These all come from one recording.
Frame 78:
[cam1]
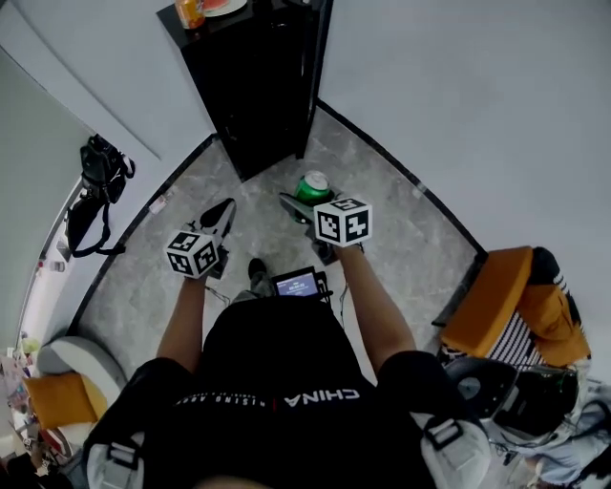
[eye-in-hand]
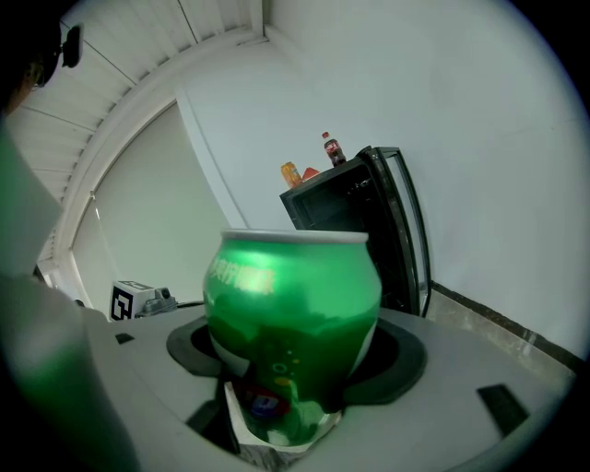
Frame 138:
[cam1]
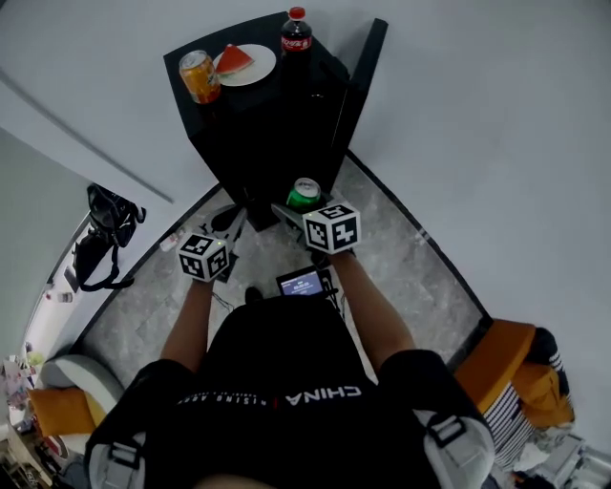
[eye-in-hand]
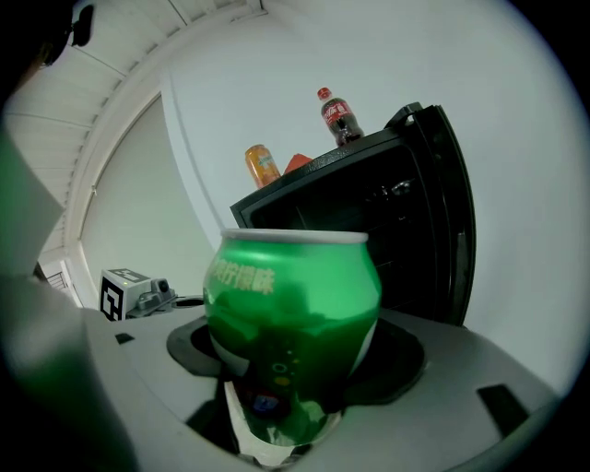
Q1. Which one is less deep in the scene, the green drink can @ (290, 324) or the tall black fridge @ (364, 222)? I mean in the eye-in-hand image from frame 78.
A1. The nearer one is the green drink can.

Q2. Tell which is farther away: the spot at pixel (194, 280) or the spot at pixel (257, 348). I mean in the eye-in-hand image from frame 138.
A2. That's the spot at pixel (194, 280).

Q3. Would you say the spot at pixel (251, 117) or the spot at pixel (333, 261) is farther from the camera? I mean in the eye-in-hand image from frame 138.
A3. Farther: the spot at pixel (251, 117)

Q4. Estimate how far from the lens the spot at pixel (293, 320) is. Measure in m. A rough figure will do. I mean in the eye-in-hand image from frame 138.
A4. The camera is 0.07 metres from the spot at pixel (293, 320).

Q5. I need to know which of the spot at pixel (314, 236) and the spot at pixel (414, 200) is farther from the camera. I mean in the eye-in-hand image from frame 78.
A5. The spot at pixel (414, 200), I'd say.

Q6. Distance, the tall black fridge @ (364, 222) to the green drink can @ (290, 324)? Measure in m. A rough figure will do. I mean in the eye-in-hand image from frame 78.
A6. Just about 0.82 metres.

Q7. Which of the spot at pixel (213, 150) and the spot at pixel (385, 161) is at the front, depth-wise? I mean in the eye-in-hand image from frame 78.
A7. The spot at pixel (385, 161) is nearer.

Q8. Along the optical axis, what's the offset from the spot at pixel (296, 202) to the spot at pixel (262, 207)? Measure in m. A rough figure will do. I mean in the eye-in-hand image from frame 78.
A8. 0.32 metres, approximately.

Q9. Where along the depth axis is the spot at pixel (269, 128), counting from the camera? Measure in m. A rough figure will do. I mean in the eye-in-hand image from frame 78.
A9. Close to 0.73 metres.

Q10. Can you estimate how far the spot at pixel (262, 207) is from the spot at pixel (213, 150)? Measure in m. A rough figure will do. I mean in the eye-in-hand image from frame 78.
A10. The distance is about 0.55 metres.

